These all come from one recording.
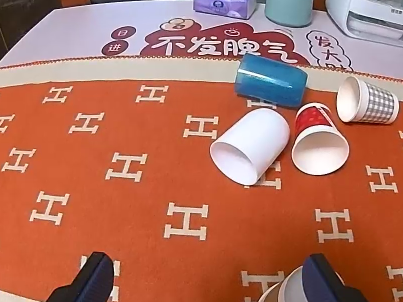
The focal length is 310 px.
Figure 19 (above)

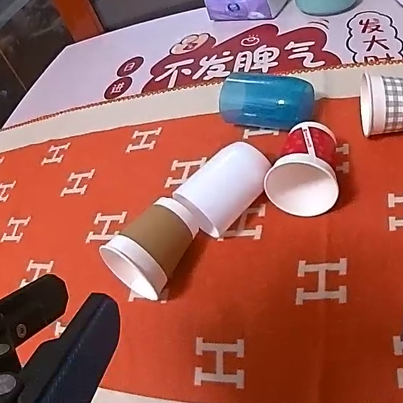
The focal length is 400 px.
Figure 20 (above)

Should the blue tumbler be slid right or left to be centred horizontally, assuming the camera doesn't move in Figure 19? left
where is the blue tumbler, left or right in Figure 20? right
